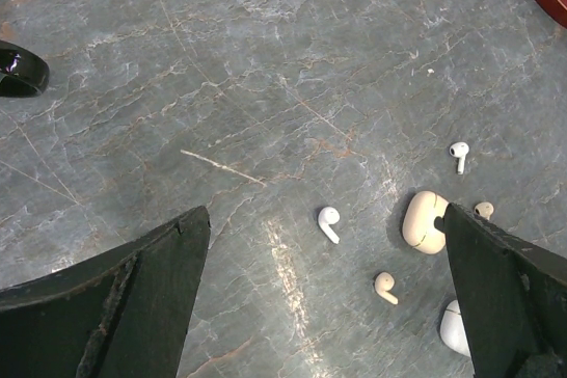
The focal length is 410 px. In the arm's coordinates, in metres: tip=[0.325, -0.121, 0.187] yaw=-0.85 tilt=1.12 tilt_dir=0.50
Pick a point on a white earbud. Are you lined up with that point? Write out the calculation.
White earbud: pixel (328, 216)
Spot straight below the gripper: (234, 229)
Gap right in the picture: about 0.076 m
Gap up in the picture: about 0.012 m
Picture right, in the arm's axes = (cos(yaw), sin(yaw)) = (cos(-0.85), sin(-0.85)) = (0.660, -0.751)
Picture up, in the arm's axes = (-sin(yaw), cos(yaw)) = (0.751, 0.660)
Move = gap right * picture right + gap up * picture up = 0.076 * (0.660, -0.751) + 0.012 * (0.751, 0.660) = (0.059, -0.049) m
Target = tip + move = (0.325, -0.121) + (0.059, -0.049) = (0.384, -0.170) m
Length of the move = sqrt(0.059^2 + (-0.049)^2) = 0.077 m
Lined up (within 0.02 m)? 0.077 >= 0.02, so no
